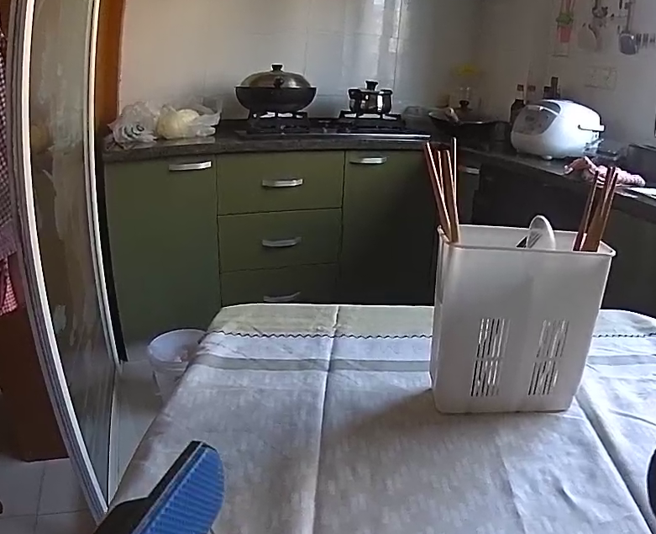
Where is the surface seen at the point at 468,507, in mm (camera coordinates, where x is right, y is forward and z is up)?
(94, 327, -170)

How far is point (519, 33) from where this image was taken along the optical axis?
7.008 feet

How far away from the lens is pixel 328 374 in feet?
1.655

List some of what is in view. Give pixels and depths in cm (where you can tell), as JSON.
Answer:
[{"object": "sliding glass door", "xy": [60, 174]}, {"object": "white spoon", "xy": [540, 232], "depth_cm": 43.1}, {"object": "white slotted utensil holder", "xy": [519, 325], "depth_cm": 40.1}, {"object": "waste bin", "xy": [174, 356], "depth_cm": 168.3}]

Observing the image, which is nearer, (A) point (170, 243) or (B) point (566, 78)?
(A) point (170, 243)

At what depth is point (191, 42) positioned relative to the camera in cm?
206.4

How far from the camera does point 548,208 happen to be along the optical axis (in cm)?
139.8

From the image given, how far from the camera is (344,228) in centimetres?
197.9

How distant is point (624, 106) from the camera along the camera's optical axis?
1.684m

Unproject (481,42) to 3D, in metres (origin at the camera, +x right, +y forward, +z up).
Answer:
(0.735, 2.392, 1.164)

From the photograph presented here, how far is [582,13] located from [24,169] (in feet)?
6.834

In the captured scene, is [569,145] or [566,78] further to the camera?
[566,78]

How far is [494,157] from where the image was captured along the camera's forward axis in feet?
5.363

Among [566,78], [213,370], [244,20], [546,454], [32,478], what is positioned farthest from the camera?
[244,20]

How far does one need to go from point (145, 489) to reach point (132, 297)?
1.595m

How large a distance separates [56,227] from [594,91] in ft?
6.352

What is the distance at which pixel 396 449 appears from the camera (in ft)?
1.291

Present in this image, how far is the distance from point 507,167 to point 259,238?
91.1 cm
